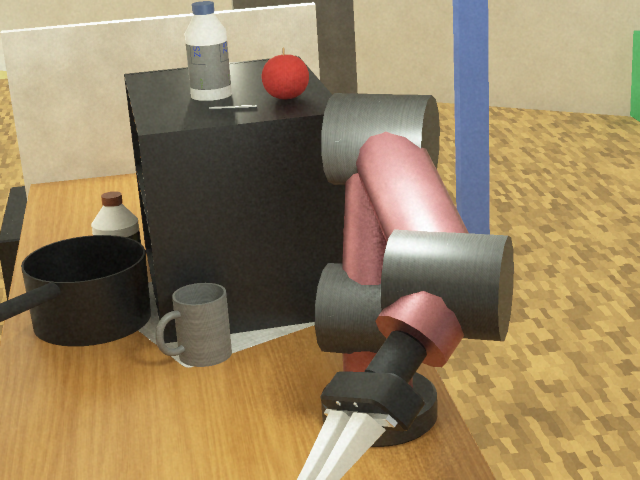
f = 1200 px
Operator: At what distance from the camera does the bottle at pixel (207, 54) appear? A rough figure will do. Say it as you would aloud.
Robot: one hundred sixty-two centimetres
Operator: How far away does the pot at pixel (84, 301) sit from the point where this was shot? A rough figure will do. Say it as you would aloud.
Robot: one hundred fifty-nine centimetres
Operator: Which of these two is further from the camera: the point at (418, 423), the point at (359, 430)?
Robot: the point at (418, 423)
Operator: The mug at pixel (198, 325) — depth? A rough figure will do. Say it as you would aloud.
Robot: one hundred fifty-two centimetres
Operator: Judging from the image, how far is the pot at pixel (84, 301) from the mug at pixel (198, 325)? A rough figure will do. Say it as you would aloud.
Robot: eighteen centimetres
Operator: How far away from the viewer does the point at (48, 277) sit? A rough figure will do. Say it as you would aloud.
Robot: one hundred seventy-two centimetres
